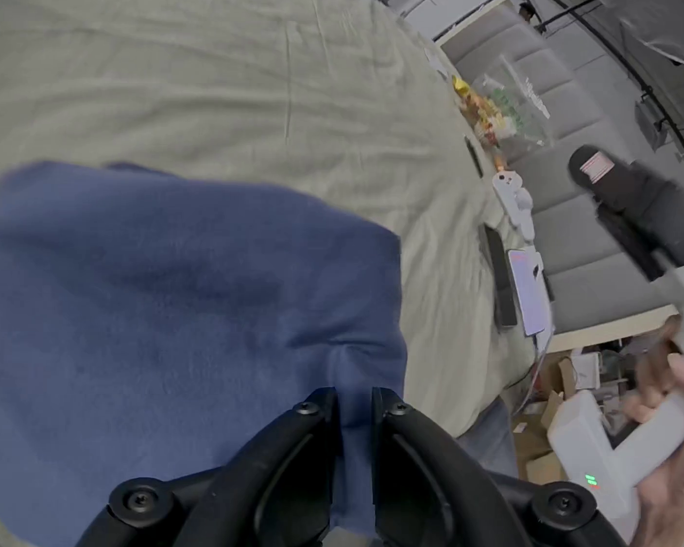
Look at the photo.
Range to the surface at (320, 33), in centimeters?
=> Roughly 30.6 cm
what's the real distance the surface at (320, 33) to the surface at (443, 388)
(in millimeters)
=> Roughly 485 mm
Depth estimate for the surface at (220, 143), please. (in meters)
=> Roughly 0.171 m
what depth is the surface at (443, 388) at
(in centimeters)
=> Roughly 23.6 cm
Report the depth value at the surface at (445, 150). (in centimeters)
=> Roughly 41.1 cm
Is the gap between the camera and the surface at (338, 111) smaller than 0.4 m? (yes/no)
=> Yes
